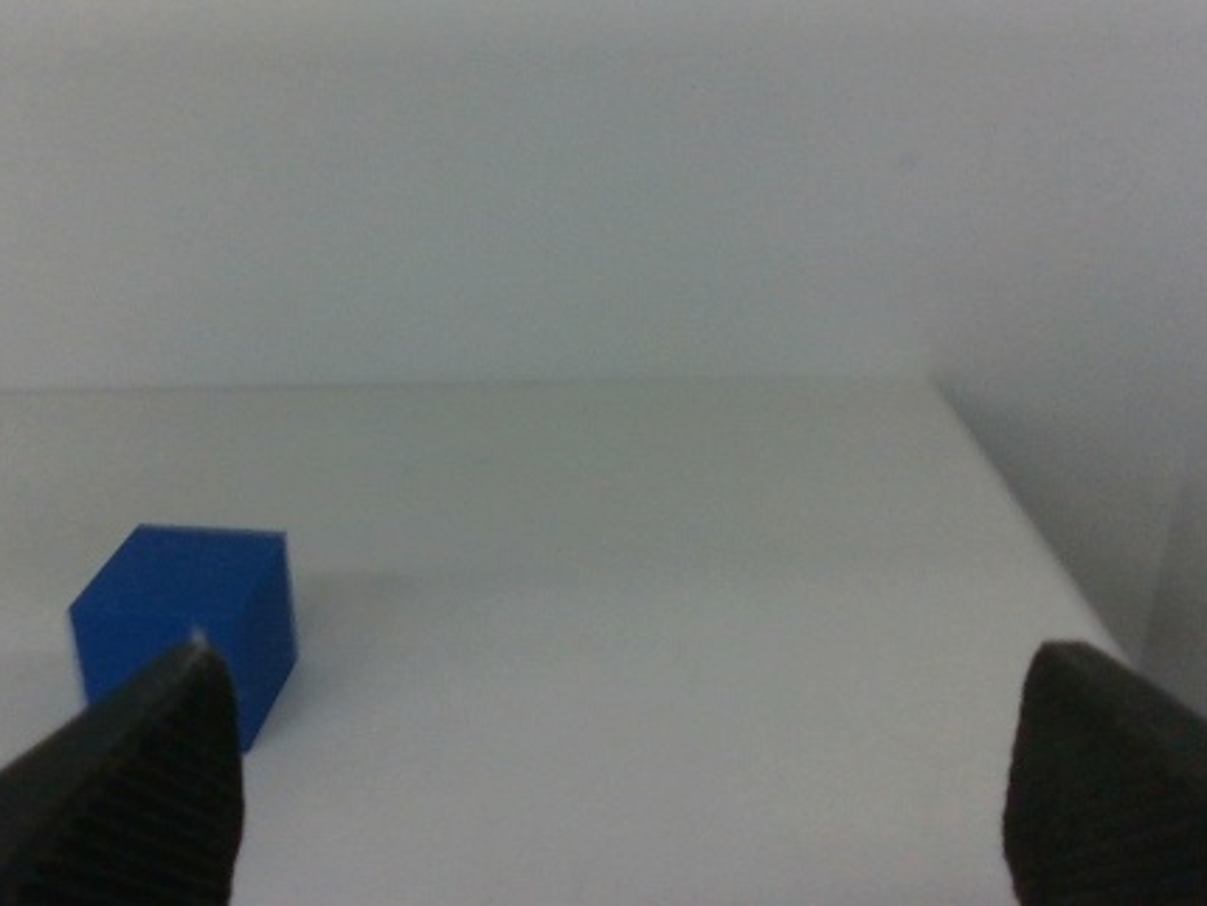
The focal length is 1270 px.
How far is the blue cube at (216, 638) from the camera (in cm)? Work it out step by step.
Actual size ~ 7.5 cm
Opposite edges: (73, 631), (295, 642)
Size in pixels = sqrt((295 - 73)**2 + (642 - 631)**2) = 222 px
Depth = focal length * actual size / size in pixels = 1270 * 7.5 / 222 = 42.9 cm
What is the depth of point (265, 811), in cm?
38.4
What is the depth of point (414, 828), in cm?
37.9
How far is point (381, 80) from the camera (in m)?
0.598
